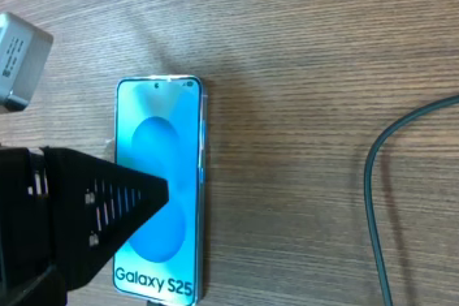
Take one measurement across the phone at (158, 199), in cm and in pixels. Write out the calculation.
Real size ≈ 14.5 cm
Edge pixels: (157, 300), (161, 75)
Size in the image = √((161 - 157)² + (300 - 75)²) = 225 px
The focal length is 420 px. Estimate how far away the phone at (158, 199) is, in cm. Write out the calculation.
Distance from the camera = focal length × real size / size in the image = 420 × 14.5 / 225 = 27.1 cm
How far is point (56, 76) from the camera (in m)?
0.32
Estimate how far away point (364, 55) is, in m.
0.23
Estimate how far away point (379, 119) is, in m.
0.23
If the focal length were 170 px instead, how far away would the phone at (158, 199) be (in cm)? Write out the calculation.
Distance from the camera = focal length × real size / size in the image = 170 × 14.5 / 225 = 11.0 cm
